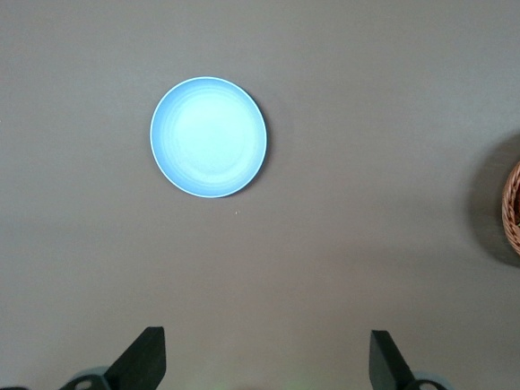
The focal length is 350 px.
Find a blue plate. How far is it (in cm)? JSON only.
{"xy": [209, 136], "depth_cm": 59.7}
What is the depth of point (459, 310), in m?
0.654
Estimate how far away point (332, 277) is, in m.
0.651
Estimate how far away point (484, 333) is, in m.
0.661
